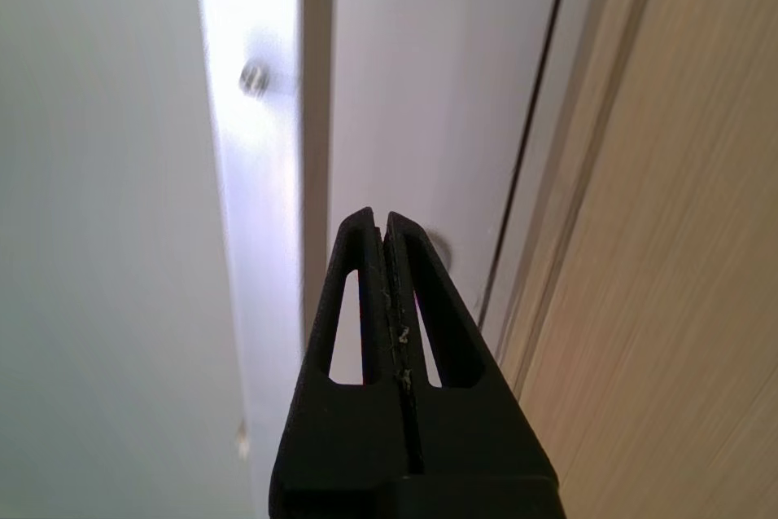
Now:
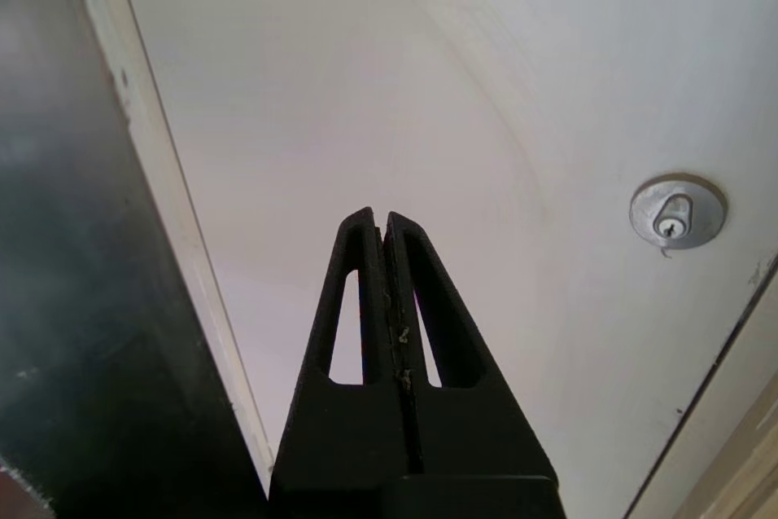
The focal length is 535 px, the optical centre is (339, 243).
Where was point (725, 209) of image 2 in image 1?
[449, 257]
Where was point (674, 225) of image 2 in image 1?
hidden
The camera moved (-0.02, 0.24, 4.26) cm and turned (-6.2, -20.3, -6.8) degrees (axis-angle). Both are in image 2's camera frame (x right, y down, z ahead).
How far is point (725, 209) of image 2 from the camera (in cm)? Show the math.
Same point in image 1: (449, 257)
Lens distortion: small
Corrected for the turn = (449, 257) rotated by (6.2, 20.3, 6.8) degrees = (673, 224)
Parallax in x = 673 - 725 = -52 px
Pixels from centre = 673 - 339 = 334 px
Depth = (focal length * move right - pixels from centre * move ahead) / parallax = (535 * (-0.02) - 334 * 4.26) / (-52) = (-10.7 - 1422.84) / (-52) = -1433.54 / (-52) = 27.6 cm
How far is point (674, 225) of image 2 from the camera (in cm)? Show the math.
Same point in image 1: hidden, so can't triangulate
Estimated depth ~ 29.4 cm
